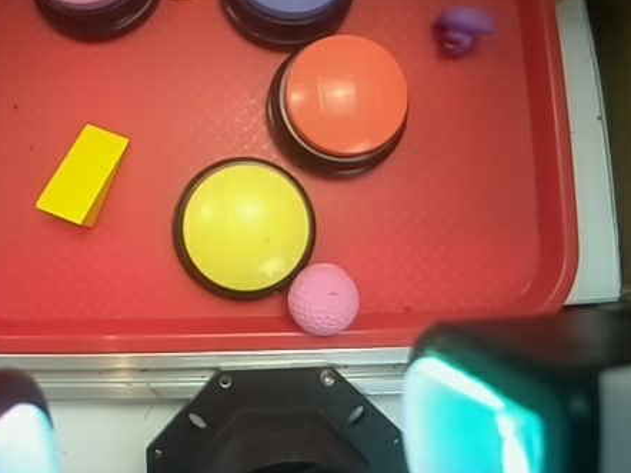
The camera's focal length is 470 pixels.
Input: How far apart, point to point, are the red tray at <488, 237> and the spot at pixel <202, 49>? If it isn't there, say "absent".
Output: 0.222 m
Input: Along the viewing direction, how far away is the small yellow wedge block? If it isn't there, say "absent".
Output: 0.263 m
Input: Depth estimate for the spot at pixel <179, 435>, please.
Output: 0.242 m
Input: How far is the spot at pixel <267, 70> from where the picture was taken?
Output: 0.302 m
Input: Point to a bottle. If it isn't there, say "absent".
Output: absent
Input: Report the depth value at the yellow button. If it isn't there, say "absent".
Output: 0.261 m
